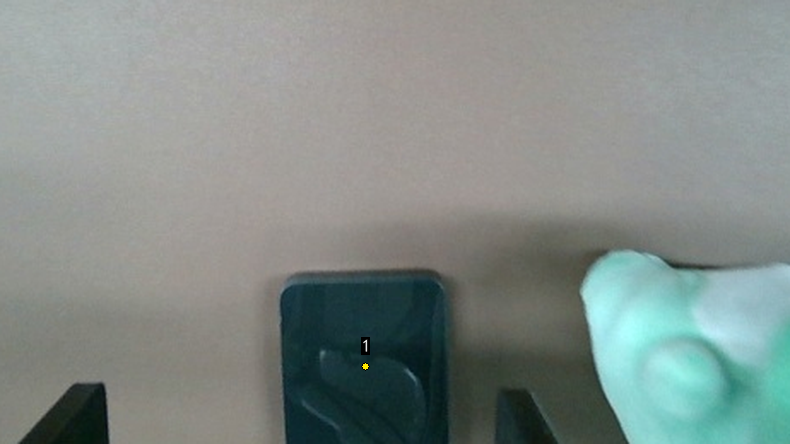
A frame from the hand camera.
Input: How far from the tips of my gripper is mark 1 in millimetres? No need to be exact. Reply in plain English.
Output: Around 130 millimetres to mark 1.
